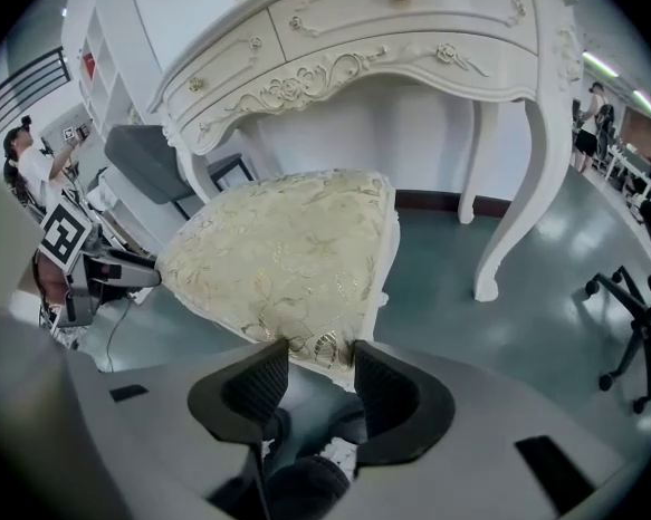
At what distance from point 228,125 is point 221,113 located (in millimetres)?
32

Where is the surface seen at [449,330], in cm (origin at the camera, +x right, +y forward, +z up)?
(37.2, 41.8, -21.5)

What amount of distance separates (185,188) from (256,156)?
1.142 ft

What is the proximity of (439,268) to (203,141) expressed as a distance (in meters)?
0.828

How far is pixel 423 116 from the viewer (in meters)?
0.441

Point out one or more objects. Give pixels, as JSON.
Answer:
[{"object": "table", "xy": [419, 39]}]

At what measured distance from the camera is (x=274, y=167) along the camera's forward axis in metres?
0.783

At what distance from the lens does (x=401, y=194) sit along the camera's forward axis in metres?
0.717

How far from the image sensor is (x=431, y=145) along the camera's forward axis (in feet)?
1.683

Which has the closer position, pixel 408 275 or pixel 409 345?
pixel 409 345

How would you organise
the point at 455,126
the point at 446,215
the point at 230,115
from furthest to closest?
the point at 446,215 → the point at 455,126 → the point at 230,115

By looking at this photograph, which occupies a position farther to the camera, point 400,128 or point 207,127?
point 400,128

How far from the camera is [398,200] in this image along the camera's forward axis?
0.743 m

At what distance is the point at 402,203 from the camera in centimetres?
74.9

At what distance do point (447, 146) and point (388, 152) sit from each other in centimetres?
23.9

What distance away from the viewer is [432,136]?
484mm

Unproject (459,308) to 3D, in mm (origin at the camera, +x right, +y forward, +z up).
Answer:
(426, 443, -157)

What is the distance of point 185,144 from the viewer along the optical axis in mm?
354
